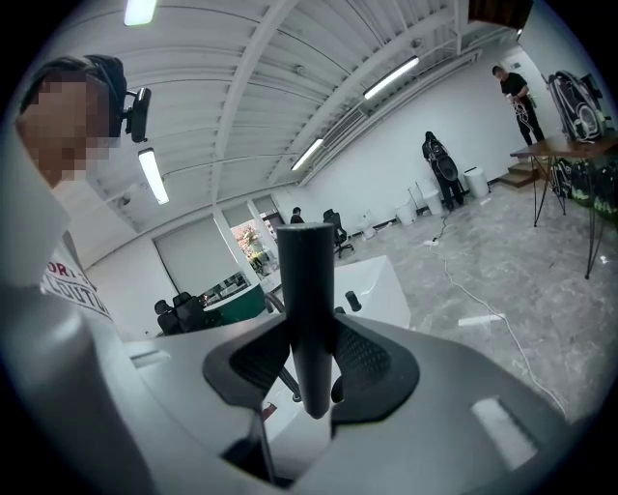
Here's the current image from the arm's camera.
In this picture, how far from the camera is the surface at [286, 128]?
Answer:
233 centimetres.
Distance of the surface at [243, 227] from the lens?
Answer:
363 centimetres.
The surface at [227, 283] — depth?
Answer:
318 centimetres.
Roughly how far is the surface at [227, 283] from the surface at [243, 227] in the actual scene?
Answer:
150 centimetres.
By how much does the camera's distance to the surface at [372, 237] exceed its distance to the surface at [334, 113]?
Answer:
111 centimetres.
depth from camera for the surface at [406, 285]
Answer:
130 centimetres.
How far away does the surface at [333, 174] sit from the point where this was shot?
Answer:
417 centimetres.
